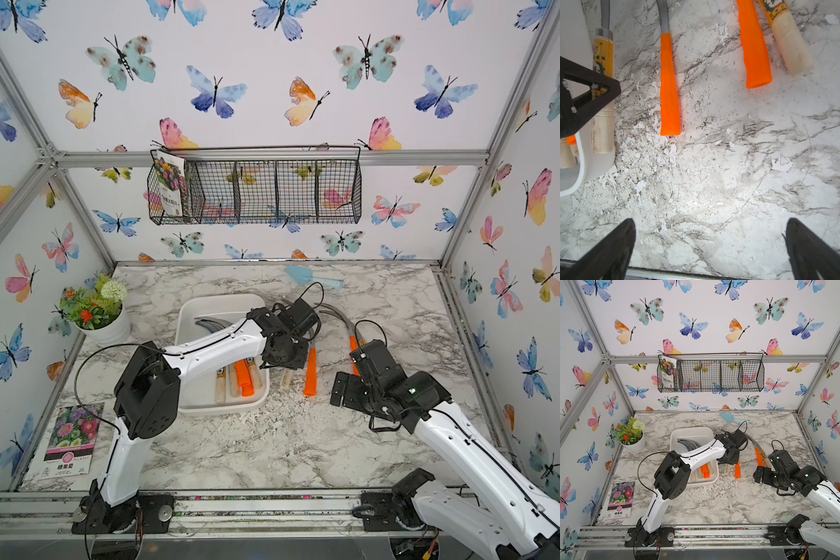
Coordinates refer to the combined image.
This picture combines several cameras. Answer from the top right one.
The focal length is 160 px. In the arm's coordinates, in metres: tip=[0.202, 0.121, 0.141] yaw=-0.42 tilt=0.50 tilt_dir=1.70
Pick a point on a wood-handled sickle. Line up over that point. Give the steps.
Wood-handled sickle: pixel (789, 38)
Where the gripper would land: (733, 172)
Offset right in the picture ≈ 0.062 m
Offset up in the picture ≈ 0.150 m
Picture right, in the arm's axes = (cos(yaw), sin(yaw)) = (cos(-0.42), sin(-0.42)) = (0.913, -0.408)
Picture up, in the arm's axes = (-sin(yaw), cos(yaw)) = (0.408, 0.913)
Move = offset right · picture right + offset up · picture up = 0.062 · (0.913, -0.408) + 0.150 · (0.408, 0.913) = (0.118, 0.112) m
New position = tip + move = (0.202, 0.121) + (0.118, 0.112) = (0.320, 0.233) m
Length of the move = √(0.118² + 0.112²) = 0.163 m
Already lined up (within 0.02 m)? 0.163 ≥ 0.02, so no
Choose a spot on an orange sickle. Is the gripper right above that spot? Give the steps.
Orange sickle: pixel (754, 43)
Where the gripper would land: (733, 172)
Offset right in the picture ≈ 0.025 m
Offset up in the picture ≈ 0.157 m
Picture right, in the arm's axes = (cos(yaw), sin(yaw)) = (cos(-0.42), sin(-0.42)) = (0.913, -0.408)
Picture up, in the arm's axes = (-sin(yaw), cos(yaw)) = (0.408, 0.913)
Move = offset right · picture right + offset up · picture up = 0.025 · (0.913, -0.408) + 0.157 · (0.408, 0.913) = (0.087, 0.133) m
New position = tip + move = (0.202, 0.121) + (0.087, 0.133) = (0.289, 0.254) m
Length of the move = √(0.087² + 0.133²) = 0.159 m
Lined up (within 0.02 m)? 0.159 ≥ 0.02, so no
